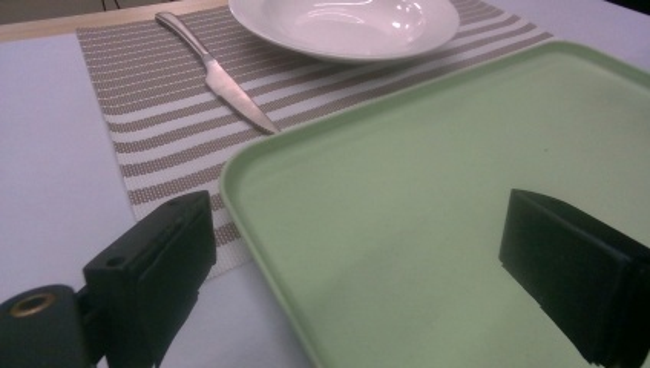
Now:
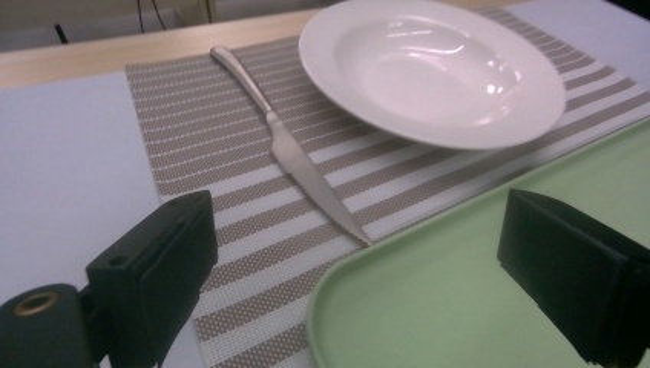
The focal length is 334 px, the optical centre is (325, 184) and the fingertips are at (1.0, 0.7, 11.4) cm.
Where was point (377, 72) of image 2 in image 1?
[304, 24]
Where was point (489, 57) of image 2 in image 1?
[397, 2]
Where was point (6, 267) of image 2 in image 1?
out of view
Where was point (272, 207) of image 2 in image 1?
[202, 120]
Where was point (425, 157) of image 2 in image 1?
[343, 82]
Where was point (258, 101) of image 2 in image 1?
[196, 48]
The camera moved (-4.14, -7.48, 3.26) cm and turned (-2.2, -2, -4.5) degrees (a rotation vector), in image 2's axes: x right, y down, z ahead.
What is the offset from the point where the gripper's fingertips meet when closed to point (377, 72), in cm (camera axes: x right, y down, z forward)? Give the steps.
Same point in image 1: (304, 24)
Lens distortion: small
With the camera's turn undone = (304, 24) rotated by (2.2, 2, 4.5) degrees = (329, 7)
Parallax in y = 7 - 72 = -65 px
Pixels from centre = 7 - 184 = -177 px
Depth = (focal length · move down - pixels from centre · move ahead) / parallax = (334 · (-7.48) - (-177) · 3.26) / (-65) = (-2498.32 - (-577.02)) / (-65) = -1921.3 / (-65) = 29.6 cm
Right of the camera = (x - centre x) · depth / focal length = (377 - 325) · 29.6 / 334 = 4.6 cm
Down from the camera = (y - centre y) · depth / focal length = (72 - 184) · 29.6 / 334 = -9.9 cm
Offset = (right, down, depth) - fingertips = (4.6, -9.9, 29.6) - (1.0, 0.7, 11.4) = (3.6, -10.6, 18.2) cm
Would the fingertips close on that exact spot? no
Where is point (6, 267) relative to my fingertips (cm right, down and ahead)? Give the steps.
Same point in image 1: out of view, so can't triangulate
Depth by eye ≈ 16.7 cm
Right of the camera ≈ -16.1 cm
Down from the camera ≈ 4.2 cm
Offset = (right, down, depth) - fingertips = (-16.1, 4.2, 16.7) - (1.0, 0.7, 11.4) = (-17.1, 3.5, 5.3) cm
Would the fingertips close on that exact spot? no
